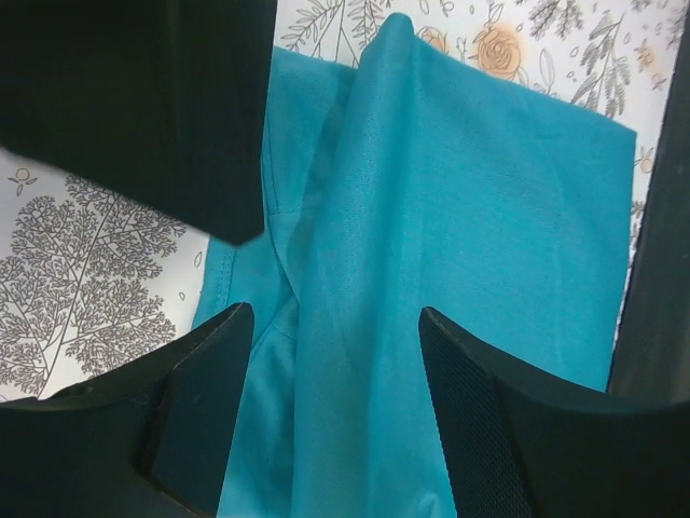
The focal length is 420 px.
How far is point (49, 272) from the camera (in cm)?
19.3
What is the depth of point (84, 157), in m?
0.09
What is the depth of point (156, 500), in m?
0.08
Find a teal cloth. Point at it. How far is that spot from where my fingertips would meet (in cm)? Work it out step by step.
Where the fingertips would meet: at (332, 314), depth ≈ 14.9 cm
Teal cloth: at (427, 182), depth ≈ 19.8 cm
Ahead = object depth − fingertip depth = 19.8 − 14.9 = 4.9 cm
Right of the fingertips ≈ 4.4 cm
Down from the fingertips ≈ -5.5 cm
Distance = √(ahead² + right² + down²) = √(4.9² + 4.4² + (-5.5)²) = 8.6 cm
